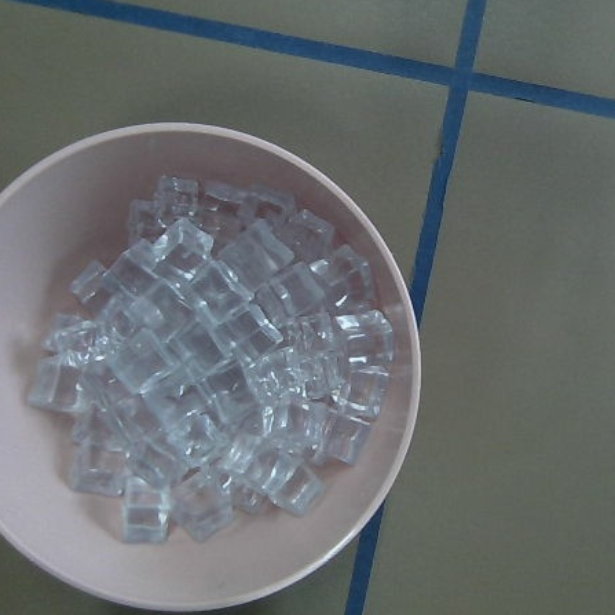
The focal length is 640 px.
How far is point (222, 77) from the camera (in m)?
0.350
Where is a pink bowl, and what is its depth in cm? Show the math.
Pixel: (55, 220)
Endpoints: (180, 124), (180, 610)
Size in pixels = 610 − 124 = 486 px
Real size ≈ 20.0 cm
Depth = focal length × real size / size in pixels = 640 × 20.0 / 486 = 26.3 cm
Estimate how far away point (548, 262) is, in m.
0.354
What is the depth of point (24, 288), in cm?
29.8
